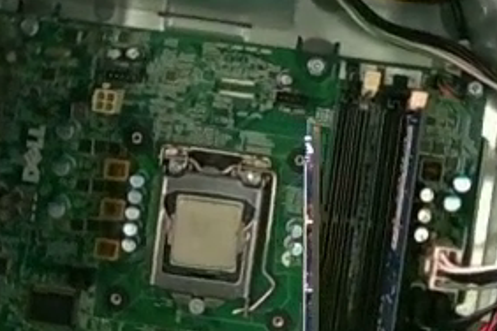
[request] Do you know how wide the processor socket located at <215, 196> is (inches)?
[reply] 2.0 in
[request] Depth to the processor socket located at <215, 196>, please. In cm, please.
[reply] 31.4 cm
